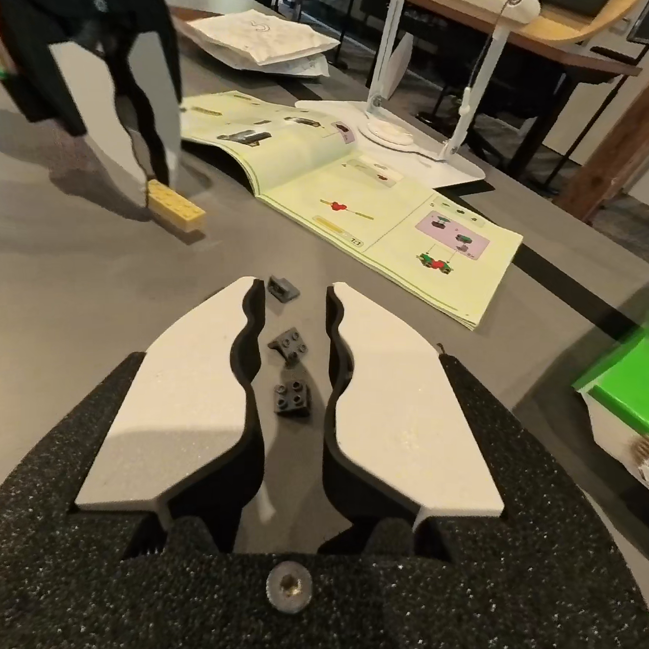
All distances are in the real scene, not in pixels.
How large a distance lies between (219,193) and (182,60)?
336mm

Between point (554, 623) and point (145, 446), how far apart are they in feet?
0.213

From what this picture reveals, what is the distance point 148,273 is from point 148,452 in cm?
18.7

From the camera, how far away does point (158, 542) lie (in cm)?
6.3

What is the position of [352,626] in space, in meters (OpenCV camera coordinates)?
(0.003, 0.035, 0.047)

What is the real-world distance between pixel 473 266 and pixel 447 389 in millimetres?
280

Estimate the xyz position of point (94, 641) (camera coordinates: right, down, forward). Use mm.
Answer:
(-26, 36, 44)

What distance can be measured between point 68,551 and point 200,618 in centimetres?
2.3

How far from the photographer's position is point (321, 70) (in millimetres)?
593

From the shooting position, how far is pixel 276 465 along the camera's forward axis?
0.575 feet

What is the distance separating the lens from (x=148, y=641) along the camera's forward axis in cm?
4.4

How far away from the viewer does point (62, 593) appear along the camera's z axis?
50 millimetres

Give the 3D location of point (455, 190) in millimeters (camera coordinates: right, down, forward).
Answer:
(146, -153, 456)

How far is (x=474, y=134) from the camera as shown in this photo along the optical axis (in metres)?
2.505

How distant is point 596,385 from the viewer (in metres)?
0.187

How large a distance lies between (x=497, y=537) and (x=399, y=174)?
1.354ft

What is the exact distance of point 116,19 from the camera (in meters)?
0.201

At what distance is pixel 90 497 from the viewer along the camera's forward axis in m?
0.061
